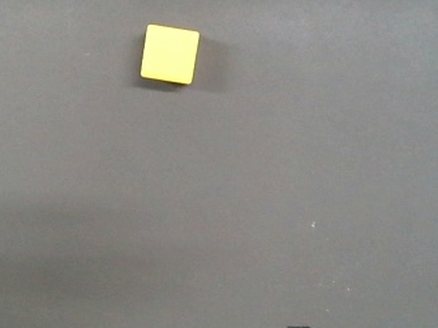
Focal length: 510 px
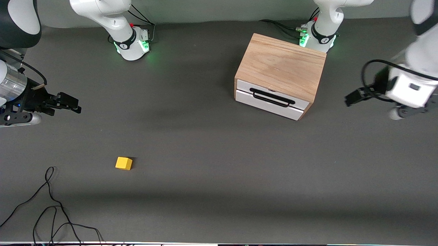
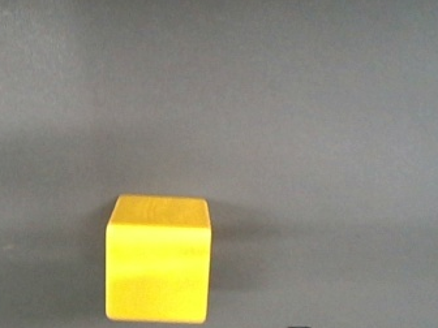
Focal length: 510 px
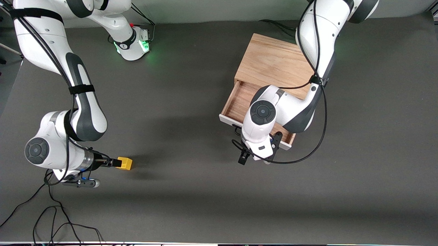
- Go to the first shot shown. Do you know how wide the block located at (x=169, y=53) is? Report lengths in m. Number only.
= 0.052
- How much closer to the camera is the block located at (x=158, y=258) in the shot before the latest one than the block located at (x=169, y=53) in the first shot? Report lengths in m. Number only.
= 0.247
